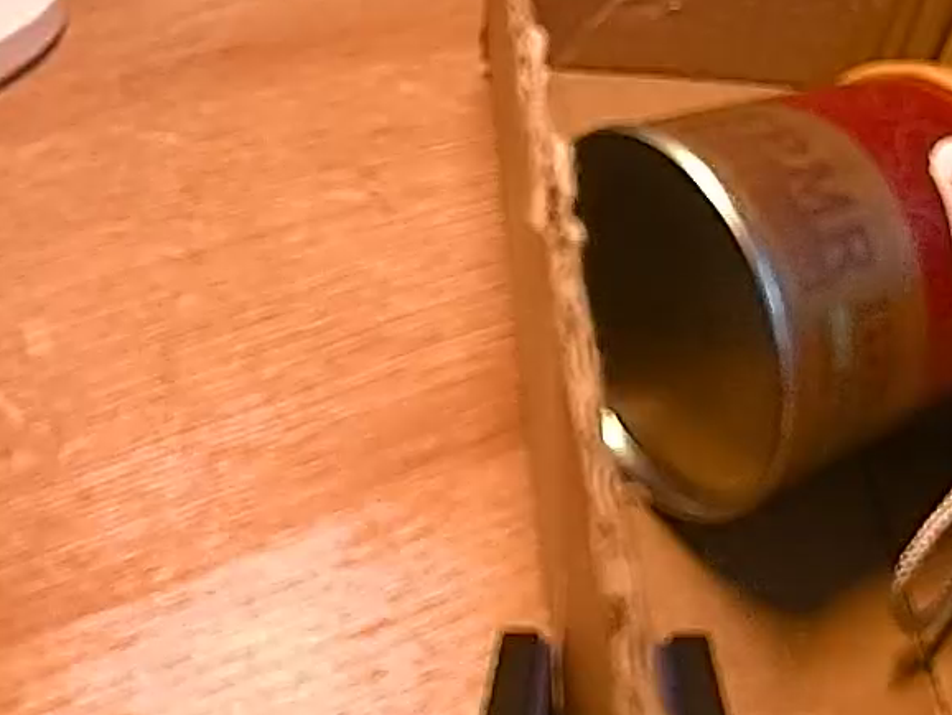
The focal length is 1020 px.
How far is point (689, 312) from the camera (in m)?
0.122
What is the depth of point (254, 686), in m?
0.124
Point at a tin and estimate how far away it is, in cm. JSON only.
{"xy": [812, 262], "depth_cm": 11.6}
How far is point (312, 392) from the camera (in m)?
0.155
